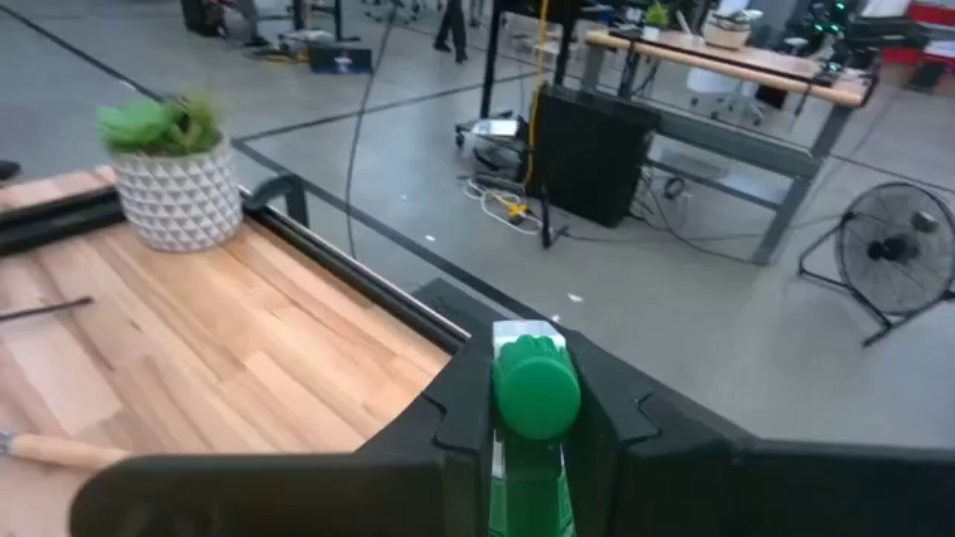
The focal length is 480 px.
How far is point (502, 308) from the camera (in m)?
1.929
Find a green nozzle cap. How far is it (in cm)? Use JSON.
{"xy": [534, 378], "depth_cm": 8.0}
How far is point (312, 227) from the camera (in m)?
2.243
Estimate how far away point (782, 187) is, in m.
2.537
